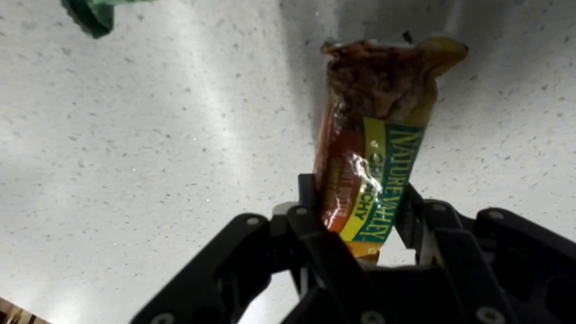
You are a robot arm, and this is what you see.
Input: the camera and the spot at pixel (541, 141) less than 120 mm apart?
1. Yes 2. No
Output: 2.
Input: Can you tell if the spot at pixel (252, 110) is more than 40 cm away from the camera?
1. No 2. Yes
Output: 1.
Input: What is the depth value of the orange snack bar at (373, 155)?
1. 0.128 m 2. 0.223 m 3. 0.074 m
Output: 1.
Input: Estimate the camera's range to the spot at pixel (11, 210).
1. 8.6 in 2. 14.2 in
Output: 1.
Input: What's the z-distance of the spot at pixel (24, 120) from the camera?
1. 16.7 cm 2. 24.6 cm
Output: 1.
